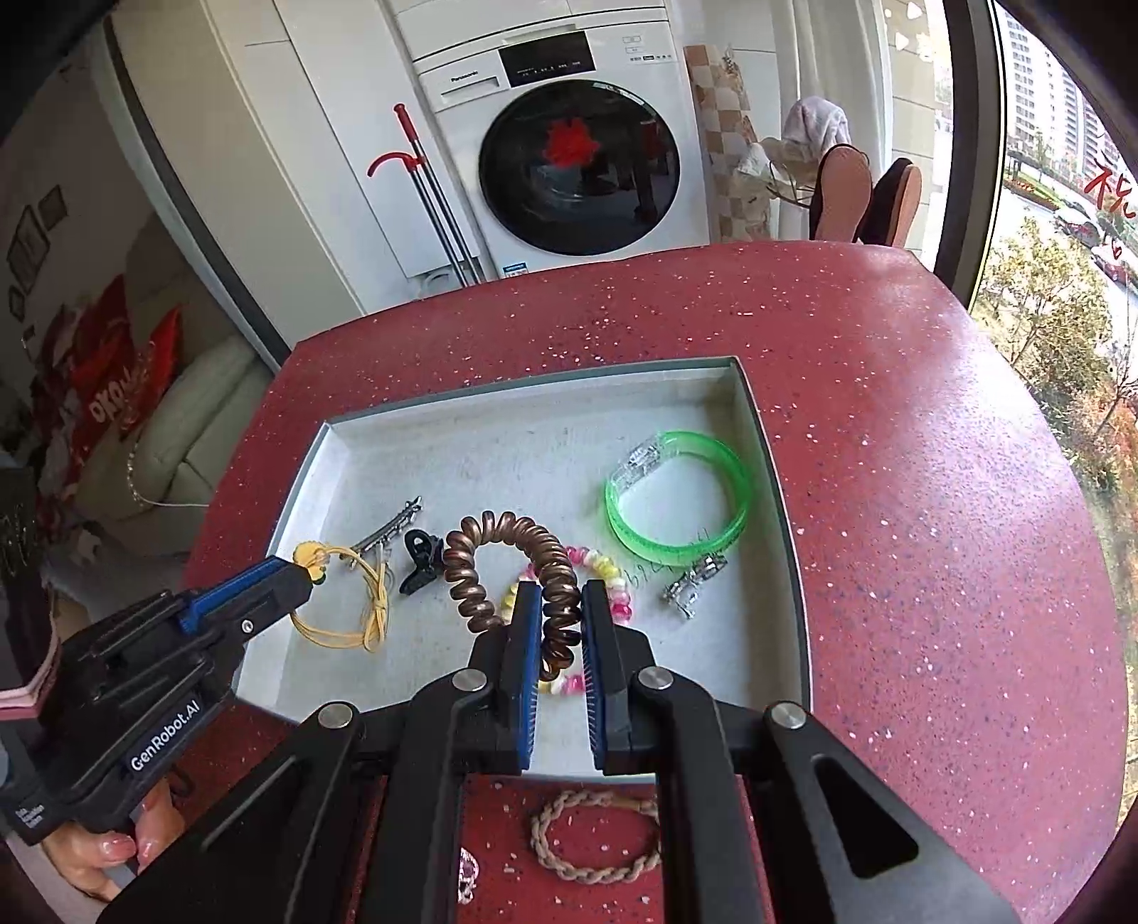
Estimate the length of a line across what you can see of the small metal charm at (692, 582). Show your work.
Real size ≈ 2.8 cm
Edge pixels: (677, 606), (711, 553)
Size in pixels = √((711 - 677)² + (606 - 553)²) = 63 px
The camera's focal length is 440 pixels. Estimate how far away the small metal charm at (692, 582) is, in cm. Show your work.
Distance from the camera = focal length × real size / size in pixels = 440 × 2.8 / 63 = 19.6 cm
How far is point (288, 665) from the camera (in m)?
0.223
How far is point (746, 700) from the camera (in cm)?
15.8
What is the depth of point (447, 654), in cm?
20.5
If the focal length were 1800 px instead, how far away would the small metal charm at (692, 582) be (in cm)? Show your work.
Distance from the camera = focal length × real size / size in pixels = 1800 × 2.8 / 63 = 80.0 cm
